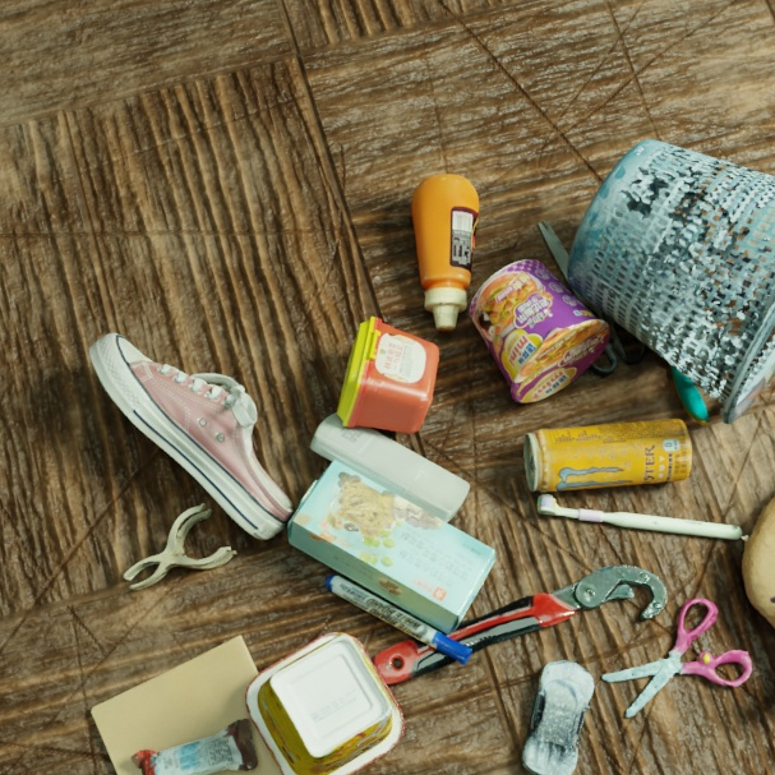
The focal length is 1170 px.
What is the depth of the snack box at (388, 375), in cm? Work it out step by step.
Opposite edges: (377, 317), (349, 427)
True size parallel to the image plane: about 10.5 cm
Size in the image = sqrt((377 - 349)^2 + (427 - 317)^2) = 114 px
Distance = focal length * true size / size in the image = 1170 * 10.5 / 114 = 107.8 cm
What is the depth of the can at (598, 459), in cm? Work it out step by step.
Opposite edges: (524, 463), (692, 448)
True size parallel to the image plane: about 15.5 cm
Size in the image = sqrt((692 - 524)^2 + (463 - 448)^2) = 169 px
Distance = focal length * true size / size in the image = 1170 * 15.5 / 169 = 107.3 cm
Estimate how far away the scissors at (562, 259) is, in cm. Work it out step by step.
Opposite edges: (537, 226), (643, 361)
True size parallel to the image plane: about 16.9 cm
Size in the image = sqrt((643 - 537)^2 + (361 - 226)^2) = 172 px
Distance = focal length * true size / size in the image = 1170 * 16.9 / 172 = 115.0 cm
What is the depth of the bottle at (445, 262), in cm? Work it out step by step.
Opposite edges: (445, 173), (445, 332)
True size parallel to the image plane: about 15.4 cm
Size in the image = 332 - 173 = 159 px
Distance = focal length * true size / size in the image = 1170 * 15.4 / 159 = 113.3 cm
